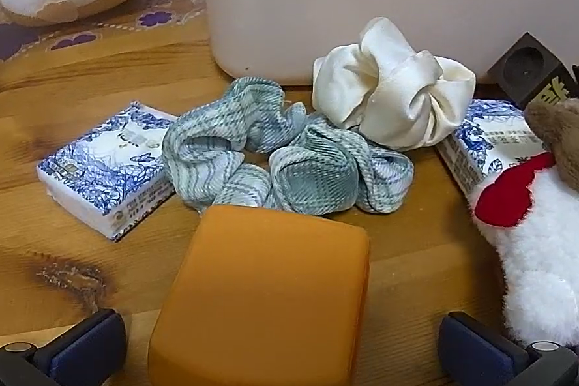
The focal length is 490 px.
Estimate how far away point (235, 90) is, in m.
0.179
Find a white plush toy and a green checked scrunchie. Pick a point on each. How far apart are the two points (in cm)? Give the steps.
White plush toy: at (570, 252), depth ≈ 12.5 cm
Green checked scrunchie: at (323, 167), depth ≈ 16.6 cm
Gap across the image ≈ 7.6 cm
Depth gap = 16.6 − 12.5 = 4.1 cm
Straight-line distance = √(gap across the image² + depth gap²) = √(7.6² + 4.1²) = 8.6 cm
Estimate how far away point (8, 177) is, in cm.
20.9
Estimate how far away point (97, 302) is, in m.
0.164
